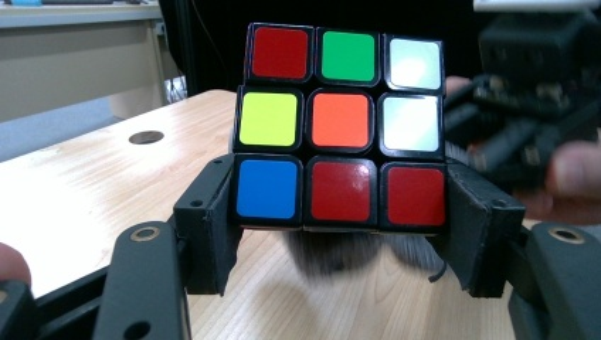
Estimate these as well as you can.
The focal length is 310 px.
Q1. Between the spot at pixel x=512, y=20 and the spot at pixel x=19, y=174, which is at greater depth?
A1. spot at pixel x=19, y=174

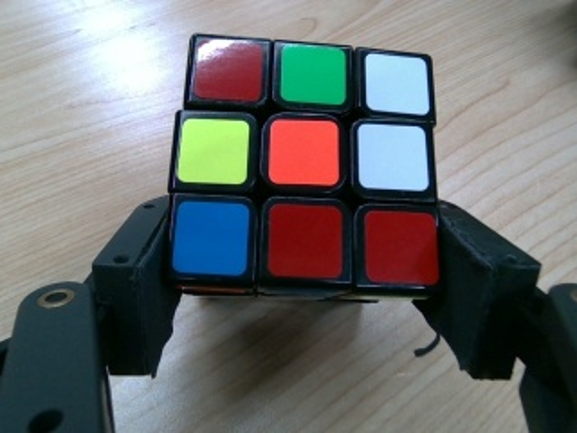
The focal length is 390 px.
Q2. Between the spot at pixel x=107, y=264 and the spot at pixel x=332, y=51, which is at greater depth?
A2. spot at pixel x=332, y=51

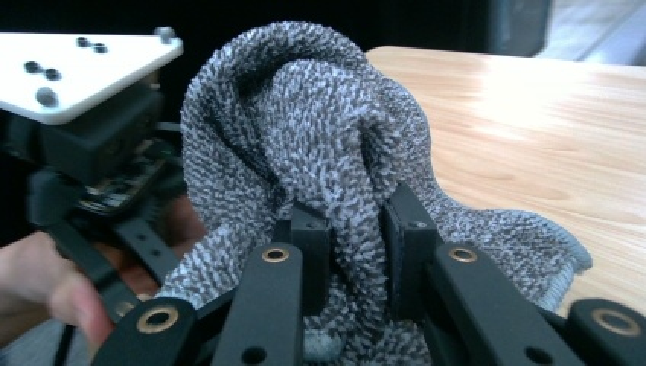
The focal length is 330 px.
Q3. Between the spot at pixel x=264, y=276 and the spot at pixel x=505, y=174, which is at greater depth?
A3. spot at pixel x=505, y=174

